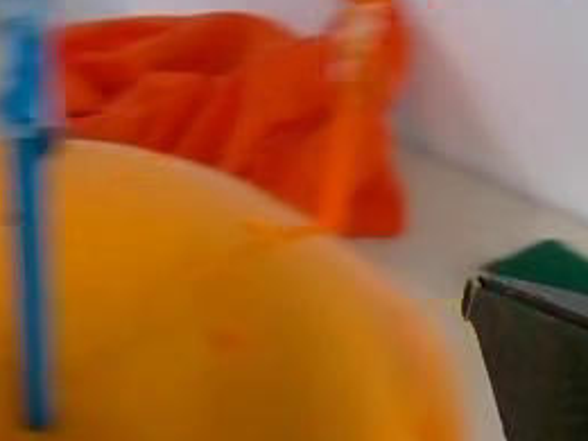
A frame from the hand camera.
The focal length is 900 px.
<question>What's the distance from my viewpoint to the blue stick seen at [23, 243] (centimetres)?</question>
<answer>That's 9.4 centimetres.</answer>
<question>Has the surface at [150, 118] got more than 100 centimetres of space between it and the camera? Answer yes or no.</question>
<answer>No</answer>
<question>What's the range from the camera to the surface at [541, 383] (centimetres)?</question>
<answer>Estimated at 9.3 centimetres.</answer>
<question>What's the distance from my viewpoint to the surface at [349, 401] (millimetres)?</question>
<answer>Looks like 124 millimetres.</answer>
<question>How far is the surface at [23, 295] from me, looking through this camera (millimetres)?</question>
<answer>Maybe 97 millimetres.</answer>
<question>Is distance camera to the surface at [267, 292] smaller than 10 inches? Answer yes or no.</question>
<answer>Yes</answer>
